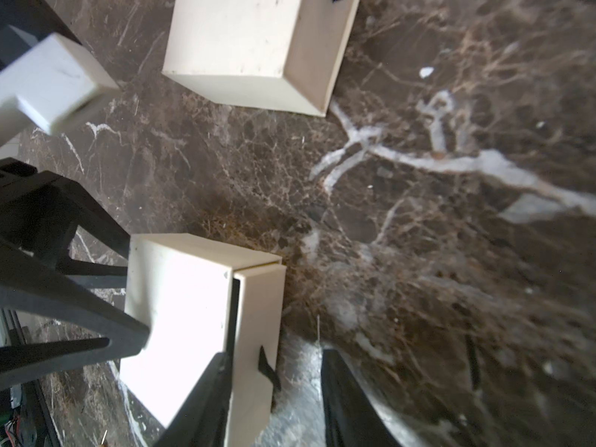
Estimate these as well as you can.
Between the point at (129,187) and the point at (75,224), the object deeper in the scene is the point at (129,187).
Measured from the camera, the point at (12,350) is 10 centimetres away.
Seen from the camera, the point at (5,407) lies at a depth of 31 centimetres.
